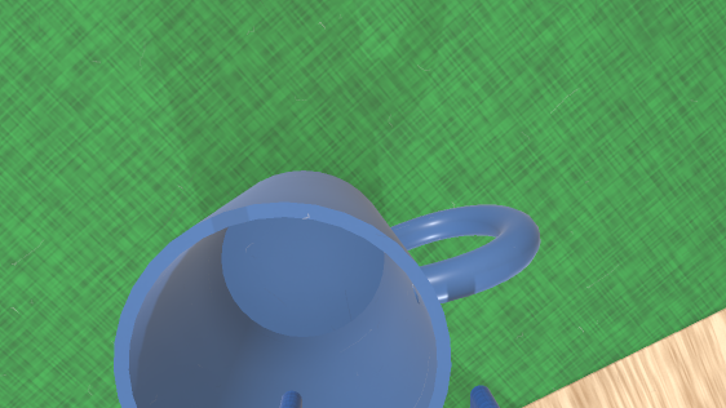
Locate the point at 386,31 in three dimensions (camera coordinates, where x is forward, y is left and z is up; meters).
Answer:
(0.176, -0.009, 0.064)

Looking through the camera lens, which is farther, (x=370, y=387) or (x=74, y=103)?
(x=74, y=103)

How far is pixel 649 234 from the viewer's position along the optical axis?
0.196m

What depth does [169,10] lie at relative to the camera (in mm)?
168

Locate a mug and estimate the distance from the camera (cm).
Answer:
(304, 315), 18.4 cm

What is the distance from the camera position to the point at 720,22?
0.186 meters

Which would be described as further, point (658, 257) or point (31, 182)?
point (658, 257)

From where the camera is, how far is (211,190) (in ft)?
0.585

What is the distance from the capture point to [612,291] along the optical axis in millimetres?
198

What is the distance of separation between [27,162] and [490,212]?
0.168m

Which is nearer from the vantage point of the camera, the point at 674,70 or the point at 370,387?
the point at 370,387

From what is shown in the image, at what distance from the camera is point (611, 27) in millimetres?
182

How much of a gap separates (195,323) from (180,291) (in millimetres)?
18

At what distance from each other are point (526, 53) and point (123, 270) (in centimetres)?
17.7

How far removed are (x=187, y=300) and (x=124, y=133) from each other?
7.7 centimetres

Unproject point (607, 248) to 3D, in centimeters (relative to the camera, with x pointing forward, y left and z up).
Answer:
(19.5, -10.1, -1.8)

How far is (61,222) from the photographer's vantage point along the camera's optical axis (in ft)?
0.575

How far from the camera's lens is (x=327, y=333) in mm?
185
